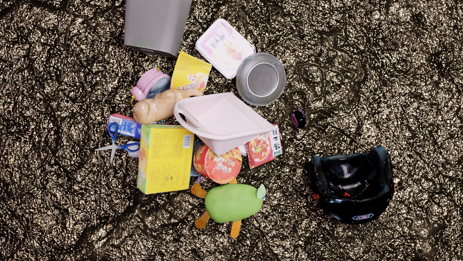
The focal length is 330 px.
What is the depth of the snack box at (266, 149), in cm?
108.2
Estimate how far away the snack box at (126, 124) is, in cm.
112.1
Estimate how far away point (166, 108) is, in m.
1.023
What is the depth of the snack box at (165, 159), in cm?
106.0
